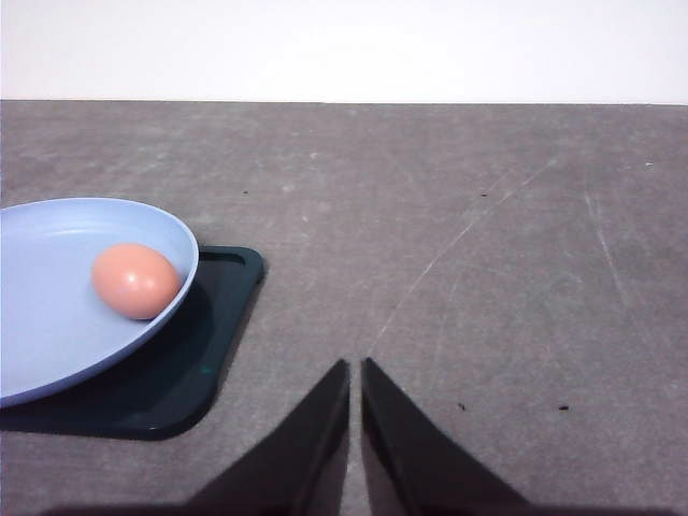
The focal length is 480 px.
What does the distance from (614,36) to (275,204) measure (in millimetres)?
512

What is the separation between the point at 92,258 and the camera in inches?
13.66

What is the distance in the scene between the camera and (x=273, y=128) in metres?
0.60

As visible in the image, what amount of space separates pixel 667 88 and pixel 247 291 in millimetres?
661

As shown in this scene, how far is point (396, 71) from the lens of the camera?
26.17 inches

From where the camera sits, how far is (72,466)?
0.23 meters

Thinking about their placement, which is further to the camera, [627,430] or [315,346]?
[315,346]

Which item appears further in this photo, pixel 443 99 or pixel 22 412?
pixel 443 99

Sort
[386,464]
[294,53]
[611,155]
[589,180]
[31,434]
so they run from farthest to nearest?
[294,53], [611,155], [589,180], [31,434], [386,464]

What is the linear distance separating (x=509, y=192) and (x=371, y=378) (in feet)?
1.27

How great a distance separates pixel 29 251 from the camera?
0.35 meters

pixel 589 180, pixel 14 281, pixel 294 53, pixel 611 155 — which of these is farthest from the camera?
pixel 294 53

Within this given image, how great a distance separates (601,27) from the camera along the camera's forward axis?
0.63 metres

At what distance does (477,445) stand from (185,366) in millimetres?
160

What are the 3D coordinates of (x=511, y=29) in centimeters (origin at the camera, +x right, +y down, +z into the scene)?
(20.4, -29.4, 63.3)

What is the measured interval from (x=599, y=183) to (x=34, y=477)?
1.615ft

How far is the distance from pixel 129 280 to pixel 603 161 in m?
0.48

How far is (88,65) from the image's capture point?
2.200 feet

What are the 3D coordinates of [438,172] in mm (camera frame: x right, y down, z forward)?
(87, -86, 497)

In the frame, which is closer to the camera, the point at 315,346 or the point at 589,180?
the point at 315,346

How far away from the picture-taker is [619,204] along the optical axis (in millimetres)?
439

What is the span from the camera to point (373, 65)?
661 millimetres

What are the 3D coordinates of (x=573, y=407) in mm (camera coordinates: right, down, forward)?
(114, 78, 253)
